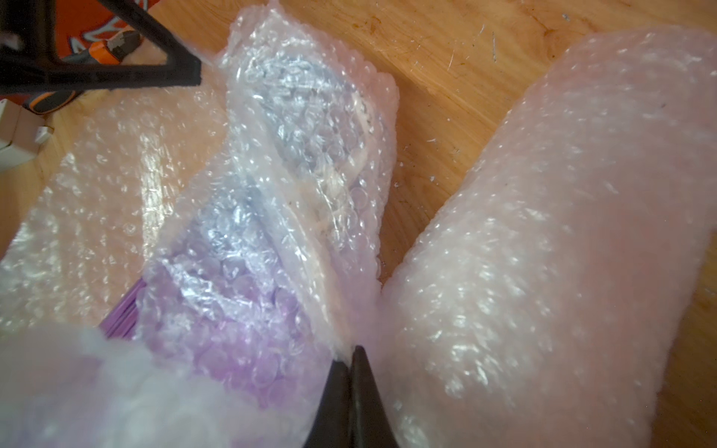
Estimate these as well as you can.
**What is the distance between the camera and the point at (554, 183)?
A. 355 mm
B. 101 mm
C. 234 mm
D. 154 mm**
B

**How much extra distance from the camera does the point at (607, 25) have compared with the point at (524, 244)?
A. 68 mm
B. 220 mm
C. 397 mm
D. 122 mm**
D

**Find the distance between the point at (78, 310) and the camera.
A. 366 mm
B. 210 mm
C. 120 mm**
B

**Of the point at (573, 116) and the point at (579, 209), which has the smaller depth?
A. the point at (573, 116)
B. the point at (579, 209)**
B

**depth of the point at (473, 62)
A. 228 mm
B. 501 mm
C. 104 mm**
A

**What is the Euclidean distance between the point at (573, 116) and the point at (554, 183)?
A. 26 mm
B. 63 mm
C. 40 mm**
C

